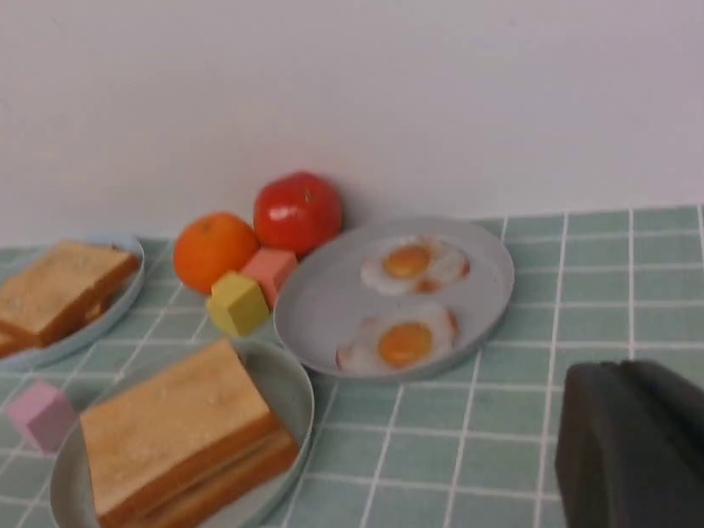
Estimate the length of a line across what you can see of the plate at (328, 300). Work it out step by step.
Actual size ≈ 18.0 cm
Edge pixels: (278, 299), (508, 299)
Size in pixels = 508 − 278 = 230 px
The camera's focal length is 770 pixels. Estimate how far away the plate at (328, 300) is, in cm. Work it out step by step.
Distance = focal length × actual size ÷ size in pixels = 770 × 18.0 ÷ 230 = 60.3 cm
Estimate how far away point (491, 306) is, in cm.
56.8
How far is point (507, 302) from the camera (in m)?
0.553
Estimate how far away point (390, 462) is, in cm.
48.6
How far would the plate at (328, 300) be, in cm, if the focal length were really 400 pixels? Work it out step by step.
Distance = focal length × actual size ÷ size in pixels = 400 × 18.0 ÷ 230 = 31.3 cm
